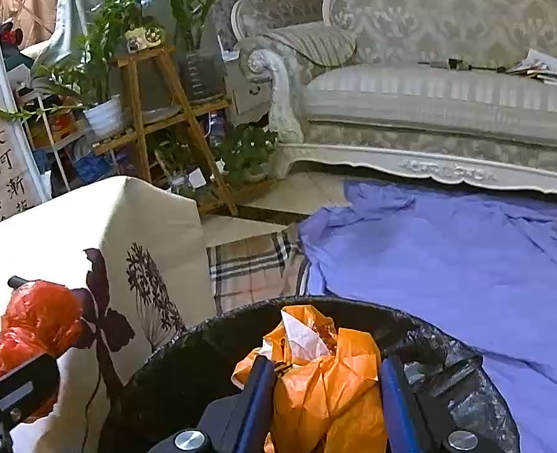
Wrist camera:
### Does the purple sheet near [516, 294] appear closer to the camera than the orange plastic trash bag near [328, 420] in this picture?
nope

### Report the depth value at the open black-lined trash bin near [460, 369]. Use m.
approx. 0.223 meters

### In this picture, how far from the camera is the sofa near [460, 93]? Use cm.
approx. 126.0 centimeters

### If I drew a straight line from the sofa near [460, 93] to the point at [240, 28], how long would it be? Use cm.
approx. 227.0 centimeters

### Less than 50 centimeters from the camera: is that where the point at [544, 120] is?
nope

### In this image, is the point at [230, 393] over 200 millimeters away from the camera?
yep

